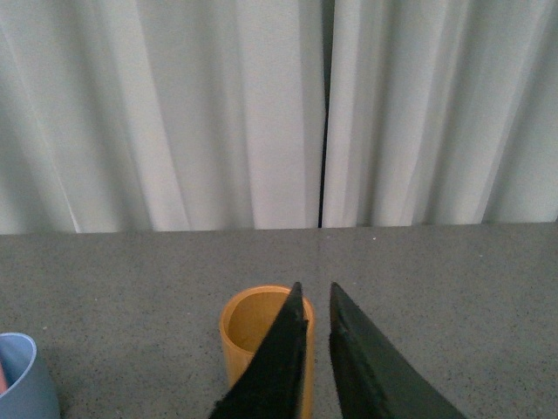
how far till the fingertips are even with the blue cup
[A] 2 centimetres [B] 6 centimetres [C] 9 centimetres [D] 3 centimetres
C
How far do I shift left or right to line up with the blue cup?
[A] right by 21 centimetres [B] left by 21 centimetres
B
